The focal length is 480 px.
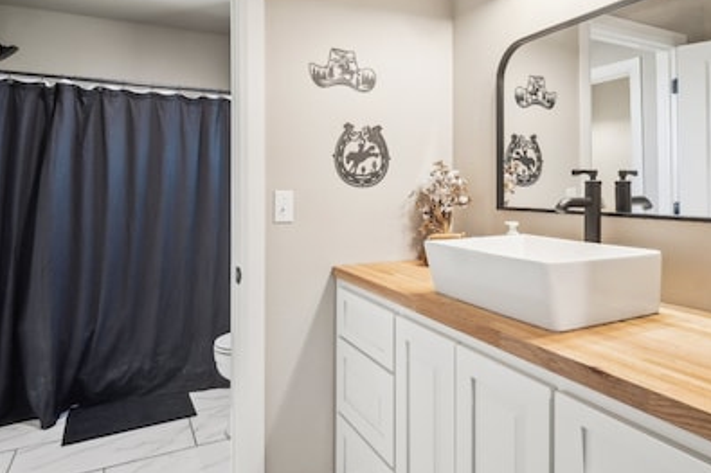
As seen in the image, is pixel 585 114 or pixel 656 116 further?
pixel 585 114

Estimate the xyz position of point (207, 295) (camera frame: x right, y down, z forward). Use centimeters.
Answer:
(-93, 36, 323)

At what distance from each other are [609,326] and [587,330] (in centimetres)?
7

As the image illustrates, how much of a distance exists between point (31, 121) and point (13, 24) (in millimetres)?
698

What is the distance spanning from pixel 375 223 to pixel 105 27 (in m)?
2.44

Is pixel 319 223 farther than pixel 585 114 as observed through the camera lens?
Yes

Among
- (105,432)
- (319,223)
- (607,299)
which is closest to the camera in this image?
(607,299)

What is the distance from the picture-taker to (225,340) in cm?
274

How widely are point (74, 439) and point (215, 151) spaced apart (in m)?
1.73

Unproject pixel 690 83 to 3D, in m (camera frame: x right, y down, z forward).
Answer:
(0.88, -0.40, 1.17)

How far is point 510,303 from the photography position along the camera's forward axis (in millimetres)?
1103

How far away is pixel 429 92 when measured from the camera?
2.01 m

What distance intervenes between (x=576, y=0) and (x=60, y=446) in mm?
2924

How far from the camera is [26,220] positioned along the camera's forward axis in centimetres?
277

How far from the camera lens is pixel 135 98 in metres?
3.01

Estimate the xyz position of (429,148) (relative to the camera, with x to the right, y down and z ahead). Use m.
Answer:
(0.32, -0.39, 2.04)

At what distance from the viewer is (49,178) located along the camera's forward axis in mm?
2765

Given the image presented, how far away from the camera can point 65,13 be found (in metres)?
3.01

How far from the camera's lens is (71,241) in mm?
2935

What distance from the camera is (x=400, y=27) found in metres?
1.93

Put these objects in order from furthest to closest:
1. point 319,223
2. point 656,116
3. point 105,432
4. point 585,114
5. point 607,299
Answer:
point 105,432
point 319,223
point 585,114
point 656,116
point 607,299

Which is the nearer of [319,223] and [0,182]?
[319,223]

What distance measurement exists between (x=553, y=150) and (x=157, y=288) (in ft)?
8.10
